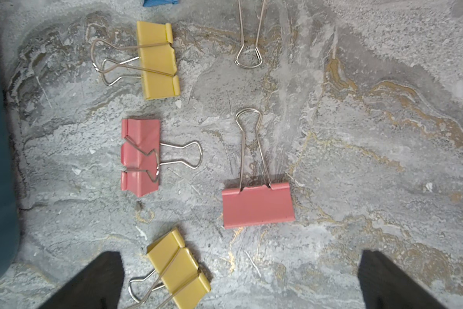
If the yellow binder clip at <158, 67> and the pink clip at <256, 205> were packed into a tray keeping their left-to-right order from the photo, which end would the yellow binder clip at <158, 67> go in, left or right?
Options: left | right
left
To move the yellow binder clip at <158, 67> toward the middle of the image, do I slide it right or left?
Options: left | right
right
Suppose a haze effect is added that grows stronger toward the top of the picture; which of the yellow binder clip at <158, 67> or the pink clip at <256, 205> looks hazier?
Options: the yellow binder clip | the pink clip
the yellow binder clip
